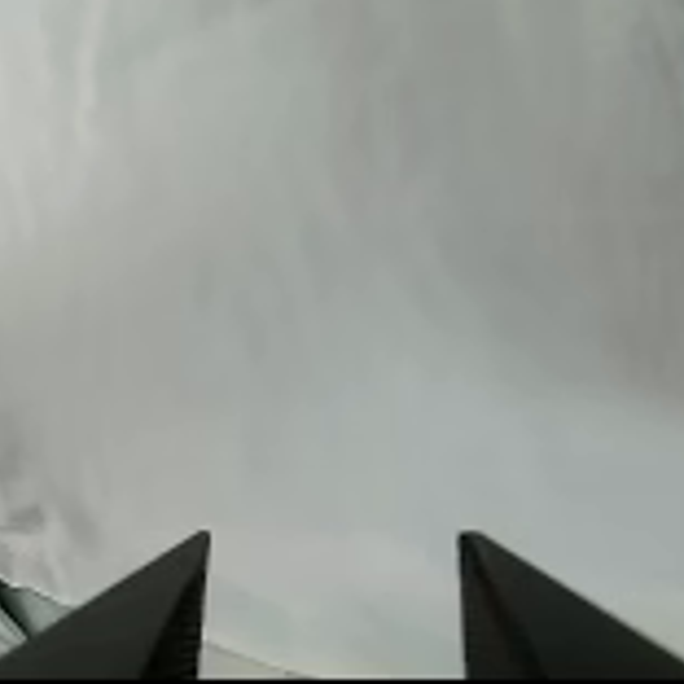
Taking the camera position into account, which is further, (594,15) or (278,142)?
(278,142)

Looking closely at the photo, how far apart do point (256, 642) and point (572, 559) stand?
0.468 feet

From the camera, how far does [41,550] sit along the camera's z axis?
1.421 ft

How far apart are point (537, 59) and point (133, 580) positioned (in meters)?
0.118

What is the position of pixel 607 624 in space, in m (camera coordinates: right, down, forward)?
(0.039, 0.042, 0.148)

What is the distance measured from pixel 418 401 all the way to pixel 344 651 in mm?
96

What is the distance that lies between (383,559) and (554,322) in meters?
0.095

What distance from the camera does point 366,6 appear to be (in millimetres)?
213

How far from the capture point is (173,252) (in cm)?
29.2

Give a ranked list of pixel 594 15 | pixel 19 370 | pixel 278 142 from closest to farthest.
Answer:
pixel 594 15 < pixel 278 142 < pixel 19 370

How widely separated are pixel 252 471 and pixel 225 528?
0.101ft

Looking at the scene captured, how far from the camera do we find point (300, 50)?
22.9cm

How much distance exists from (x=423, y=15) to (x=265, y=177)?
2.57 inches

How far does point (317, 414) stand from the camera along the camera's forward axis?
0.878 feet

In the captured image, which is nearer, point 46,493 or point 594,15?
point 594,15

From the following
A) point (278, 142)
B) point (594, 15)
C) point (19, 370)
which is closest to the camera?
point (594, 15)

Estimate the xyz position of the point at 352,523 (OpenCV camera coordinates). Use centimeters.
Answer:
(0.3, 5.0, 27.2)

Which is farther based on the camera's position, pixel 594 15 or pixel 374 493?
pixel 374 493

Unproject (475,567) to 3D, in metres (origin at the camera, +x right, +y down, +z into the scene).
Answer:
(0.024, 0.040, 0.179)

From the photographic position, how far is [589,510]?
8.38 inches

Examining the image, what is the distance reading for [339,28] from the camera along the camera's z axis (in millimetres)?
219

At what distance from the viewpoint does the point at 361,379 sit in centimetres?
25.1

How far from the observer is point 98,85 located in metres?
0.292
